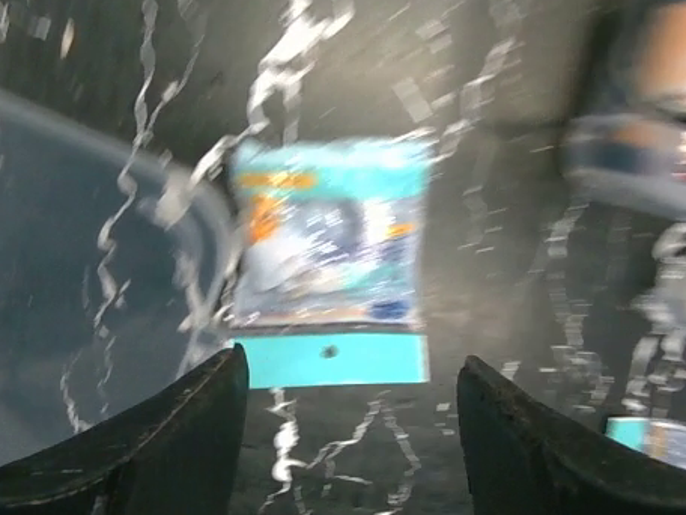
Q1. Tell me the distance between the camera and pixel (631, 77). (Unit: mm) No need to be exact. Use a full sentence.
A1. In this image, the depth of pixel (631, 77) is roughly 217 mm.

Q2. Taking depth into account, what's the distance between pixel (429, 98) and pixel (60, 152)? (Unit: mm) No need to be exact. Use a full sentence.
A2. Measured in 3D, the distance from pixel (429, 98) to pixel (60, 152) is 137 mm.

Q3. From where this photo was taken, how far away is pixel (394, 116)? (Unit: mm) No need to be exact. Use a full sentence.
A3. Pixel (394, 116) sits 229 mm from the camera.

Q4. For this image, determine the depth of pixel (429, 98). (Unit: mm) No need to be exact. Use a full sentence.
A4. In camera coordinates, pixel (429, 98) has a depth of 229 mm.

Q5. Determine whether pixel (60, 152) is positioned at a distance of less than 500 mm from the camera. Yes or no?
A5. yes

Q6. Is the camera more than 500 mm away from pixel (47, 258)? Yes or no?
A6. no

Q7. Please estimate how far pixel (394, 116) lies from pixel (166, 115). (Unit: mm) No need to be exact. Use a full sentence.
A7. distance from pixel (394, 116) to pixel (166, 115) is roughly 84 mm

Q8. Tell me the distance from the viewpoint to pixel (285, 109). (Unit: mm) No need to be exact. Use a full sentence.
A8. The depth at pixel (285, 109) is 222 mm.

